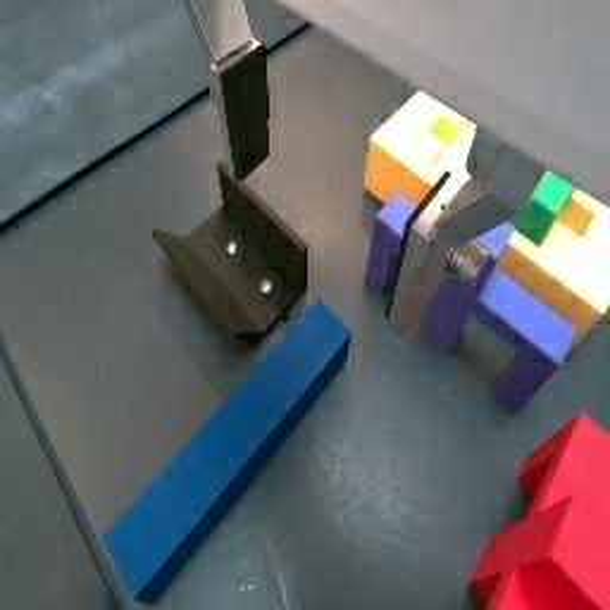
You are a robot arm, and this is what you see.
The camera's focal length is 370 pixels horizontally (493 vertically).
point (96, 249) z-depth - 38.3 cm.
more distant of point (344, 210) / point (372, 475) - Point (344, 210).
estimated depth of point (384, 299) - 35.7 cm.
